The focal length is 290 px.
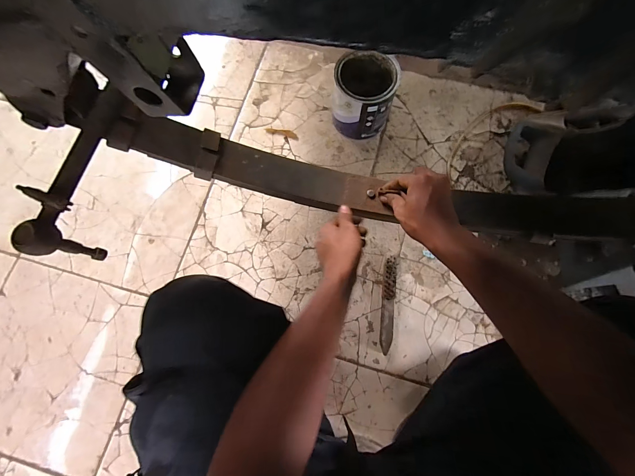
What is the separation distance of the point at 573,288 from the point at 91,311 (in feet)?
3.758

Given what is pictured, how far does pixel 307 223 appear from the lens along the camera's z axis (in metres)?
0.734

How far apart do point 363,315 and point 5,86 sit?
661mm

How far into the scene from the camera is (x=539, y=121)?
69.9 centimetres

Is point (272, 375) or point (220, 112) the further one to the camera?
point (220, 112)

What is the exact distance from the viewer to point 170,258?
2.321ft

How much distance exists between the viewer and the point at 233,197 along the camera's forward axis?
746 mm

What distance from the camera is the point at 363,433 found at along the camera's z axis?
0.606m

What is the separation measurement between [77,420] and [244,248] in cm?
50.7

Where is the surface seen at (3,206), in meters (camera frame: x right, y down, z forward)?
(-0.786, -0.078, 0.721)

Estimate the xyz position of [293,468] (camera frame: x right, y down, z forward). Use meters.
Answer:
(-0.022, 0.208, 0.260)

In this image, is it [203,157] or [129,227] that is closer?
[203,157]

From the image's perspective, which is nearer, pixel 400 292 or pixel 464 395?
pixel 464 395

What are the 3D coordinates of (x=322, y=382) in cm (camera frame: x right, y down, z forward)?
(0.5, 15.2, 30.3)

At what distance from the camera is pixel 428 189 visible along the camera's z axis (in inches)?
15.42

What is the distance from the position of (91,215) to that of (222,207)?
33.7cm

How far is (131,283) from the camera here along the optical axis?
2.284 feet

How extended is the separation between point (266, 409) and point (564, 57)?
0.344 metres

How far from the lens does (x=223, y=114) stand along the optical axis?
79.1cm

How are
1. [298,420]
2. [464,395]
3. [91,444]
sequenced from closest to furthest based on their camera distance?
[298,420] → [464,395] → [91,444]

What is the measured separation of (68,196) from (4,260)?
56.5 cm

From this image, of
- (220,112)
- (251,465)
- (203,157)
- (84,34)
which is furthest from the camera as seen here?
(220,112)

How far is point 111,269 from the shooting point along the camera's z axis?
698mm
